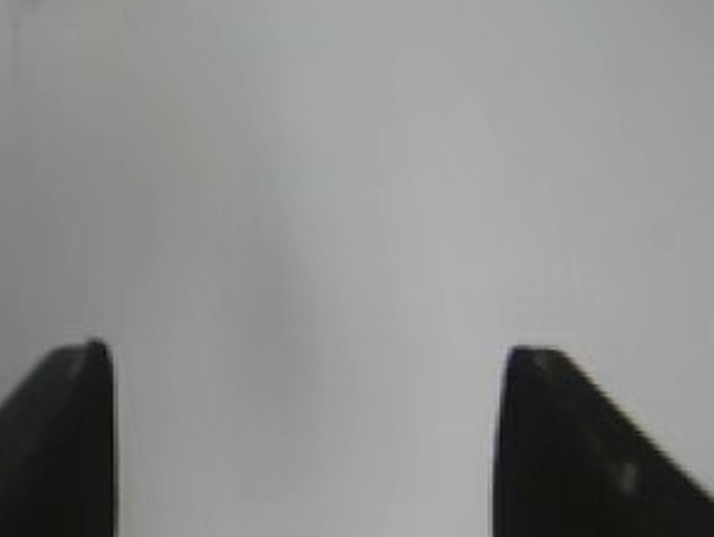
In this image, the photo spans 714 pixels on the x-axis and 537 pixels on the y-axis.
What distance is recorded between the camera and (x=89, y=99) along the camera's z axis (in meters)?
0.32

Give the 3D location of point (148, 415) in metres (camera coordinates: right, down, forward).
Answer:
(-0.054, 0.038, 0.319)

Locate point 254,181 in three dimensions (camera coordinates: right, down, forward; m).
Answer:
(-0.027, -0.023, 0.316)

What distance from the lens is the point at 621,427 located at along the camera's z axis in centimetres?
10.4

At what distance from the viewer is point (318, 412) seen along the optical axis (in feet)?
1.05

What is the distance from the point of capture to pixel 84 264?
1.041ft

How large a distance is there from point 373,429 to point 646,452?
0.22 m

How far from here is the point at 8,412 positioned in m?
0.10

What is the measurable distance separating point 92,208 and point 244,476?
3.15 inches

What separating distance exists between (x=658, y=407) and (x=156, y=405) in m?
0.13

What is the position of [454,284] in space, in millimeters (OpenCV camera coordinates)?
(25, 4, 317)

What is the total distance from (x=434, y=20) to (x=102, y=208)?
10.1cm

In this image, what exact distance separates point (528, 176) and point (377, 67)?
48 millimetres

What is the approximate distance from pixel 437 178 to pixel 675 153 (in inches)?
2.41

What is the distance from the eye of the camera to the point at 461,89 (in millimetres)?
315

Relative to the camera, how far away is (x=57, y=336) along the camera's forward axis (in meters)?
0.32

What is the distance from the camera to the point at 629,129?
0.32 meters

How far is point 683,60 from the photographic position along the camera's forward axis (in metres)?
0.31
